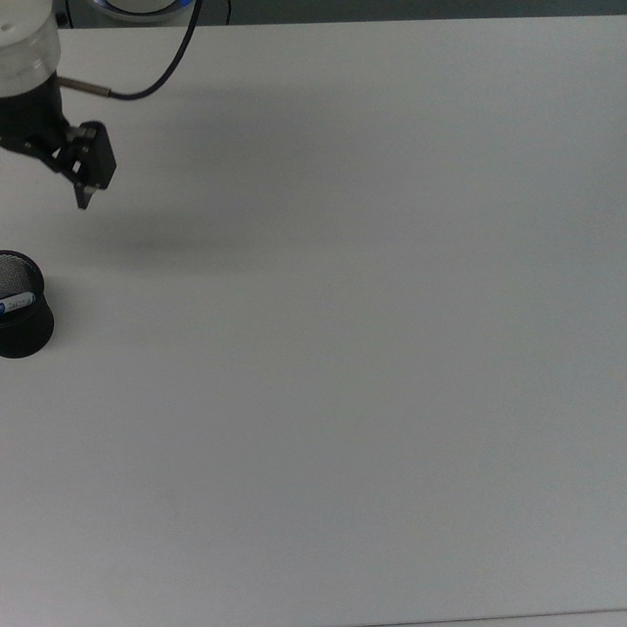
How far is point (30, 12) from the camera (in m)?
0.506
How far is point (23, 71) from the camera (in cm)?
53.7
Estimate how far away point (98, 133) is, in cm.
63.1
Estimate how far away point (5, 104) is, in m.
0.566
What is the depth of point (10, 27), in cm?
50.2
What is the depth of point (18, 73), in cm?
53.6
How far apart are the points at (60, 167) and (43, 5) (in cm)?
16.0
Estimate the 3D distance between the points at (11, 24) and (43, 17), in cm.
2.8
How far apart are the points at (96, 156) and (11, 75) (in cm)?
11.4
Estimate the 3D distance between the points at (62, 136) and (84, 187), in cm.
6.7
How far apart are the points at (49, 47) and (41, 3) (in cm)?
3.6
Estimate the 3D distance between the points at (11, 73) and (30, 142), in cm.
10.1
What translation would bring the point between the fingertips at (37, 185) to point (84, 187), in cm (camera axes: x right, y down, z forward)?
4.9, 0.7, -3.6
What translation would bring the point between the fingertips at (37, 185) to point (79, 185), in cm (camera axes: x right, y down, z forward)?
4.7, 0.7, -4.8
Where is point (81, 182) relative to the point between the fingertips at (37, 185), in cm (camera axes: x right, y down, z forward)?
4.9, 0.5, -5.2
